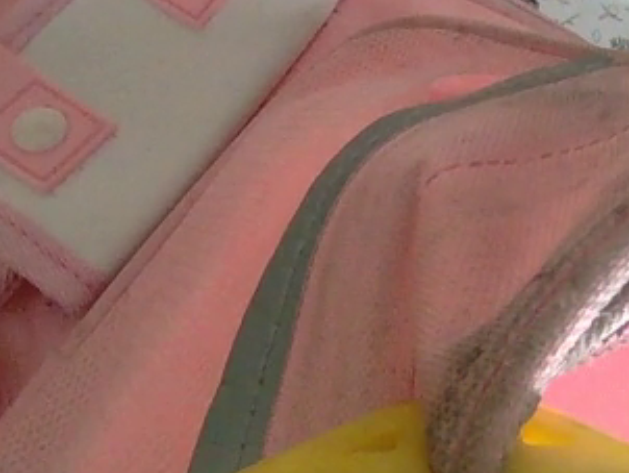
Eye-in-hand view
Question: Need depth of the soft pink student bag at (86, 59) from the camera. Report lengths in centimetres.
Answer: Approximately 23.2 centimetres

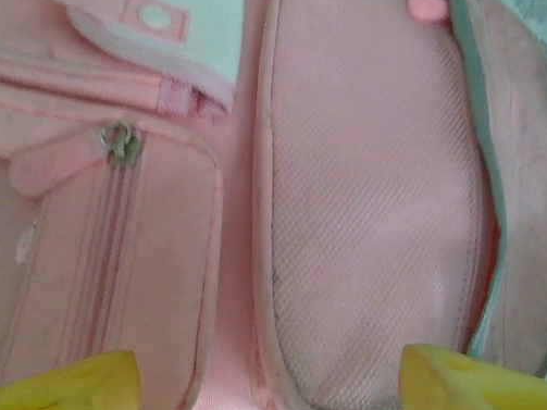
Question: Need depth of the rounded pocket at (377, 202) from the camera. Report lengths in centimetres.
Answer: Approximately 16.5 centimetres

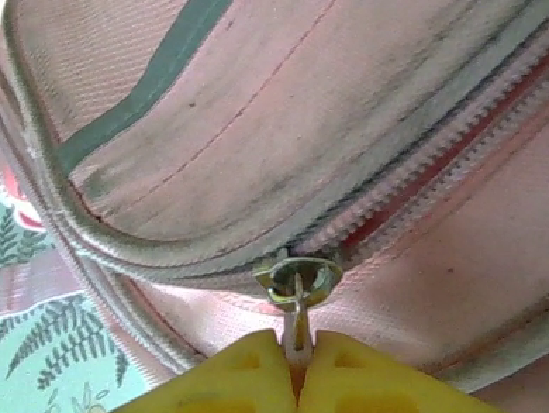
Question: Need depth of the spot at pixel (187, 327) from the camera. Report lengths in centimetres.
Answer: Approximately 13.2 centimetres

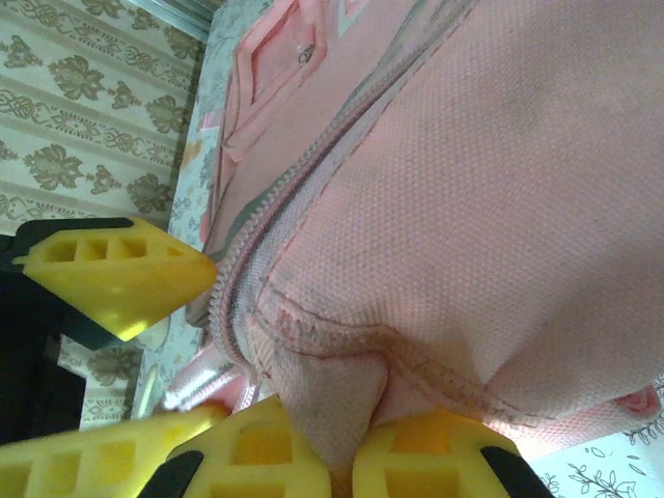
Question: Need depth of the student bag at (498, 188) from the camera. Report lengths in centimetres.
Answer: Approximately 6.6 centimetres

